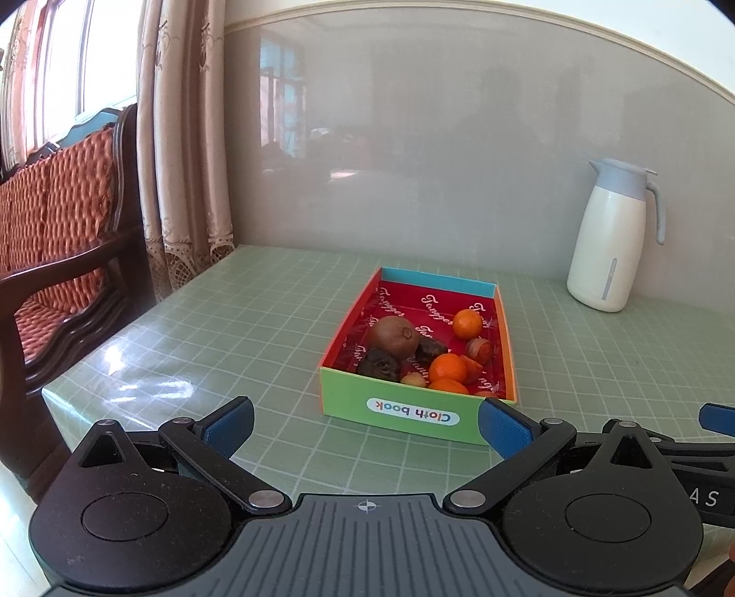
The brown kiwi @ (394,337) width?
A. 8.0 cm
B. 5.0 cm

B

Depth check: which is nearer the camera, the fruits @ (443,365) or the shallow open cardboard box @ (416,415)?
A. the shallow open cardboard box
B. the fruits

A

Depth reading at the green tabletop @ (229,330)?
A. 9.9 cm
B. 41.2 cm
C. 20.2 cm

B

